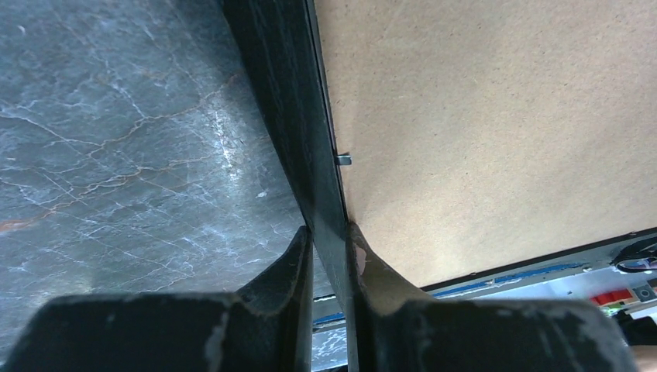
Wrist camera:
<question>Not the pixel distance, the real one: how far is the spot at pixel (548, 348) from the spot at pixel (118, 128)? Answer in centimeters.</question>
<answer>10.3 centimeters.</answer>
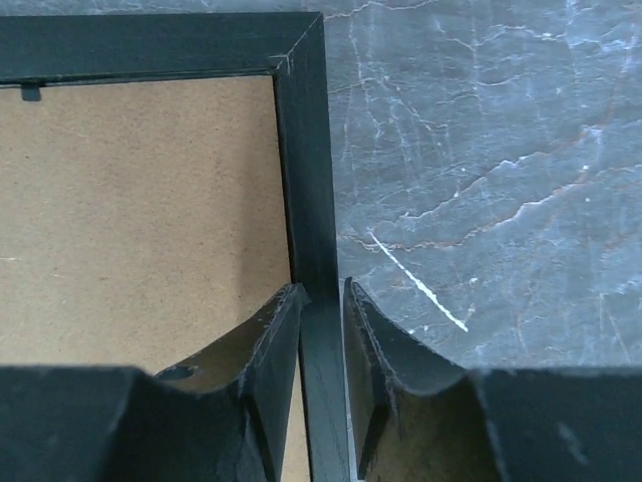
<question>Not the pixel distance, the real one: how far is the spot at pixel (239, 379) from the spot at pixel (108, 180)? Answer in centimeters.</question>
<answer>9.2 centimeters.</answer>
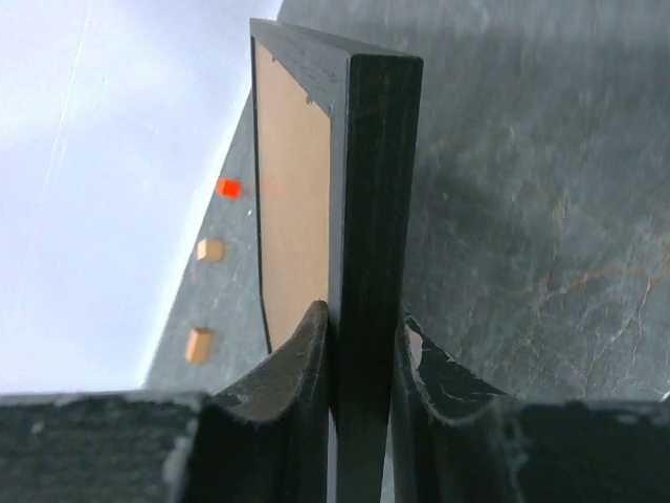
<question>Not the pixel distance, the real one: how far is the spot at pixel (516, 272) from the spot at pixel (542, 243)? Answer in centimeters.</question>
<answer>3.0 centimeters.</answer>
